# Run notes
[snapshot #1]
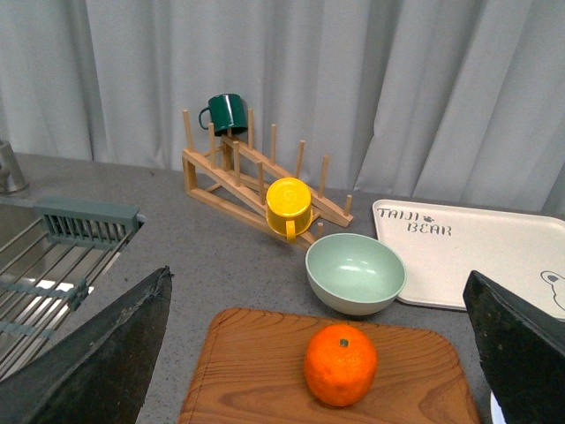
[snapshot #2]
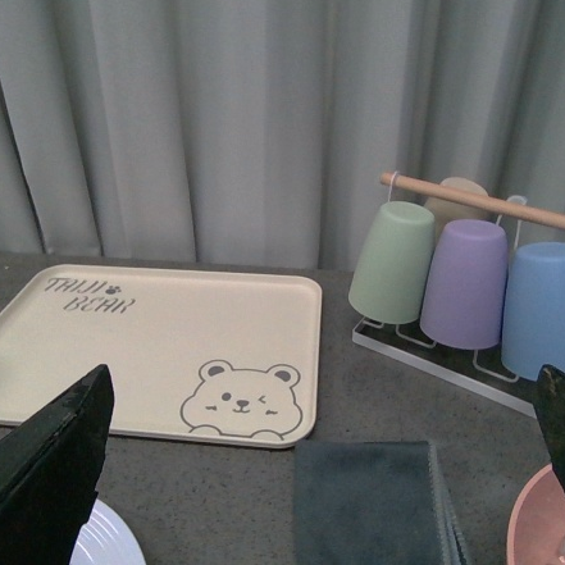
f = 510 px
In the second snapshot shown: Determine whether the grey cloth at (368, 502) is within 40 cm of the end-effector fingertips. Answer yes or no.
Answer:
yes
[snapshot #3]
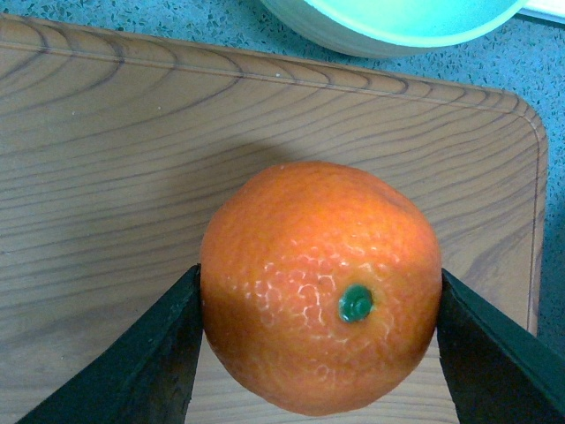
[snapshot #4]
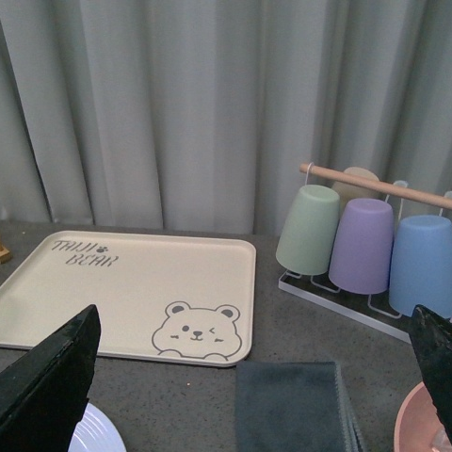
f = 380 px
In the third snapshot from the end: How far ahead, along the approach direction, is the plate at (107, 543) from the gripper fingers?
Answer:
Approx. 12.5 cm.
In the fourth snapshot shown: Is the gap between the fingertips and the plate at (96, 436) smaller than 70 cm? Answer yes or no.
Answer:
yes
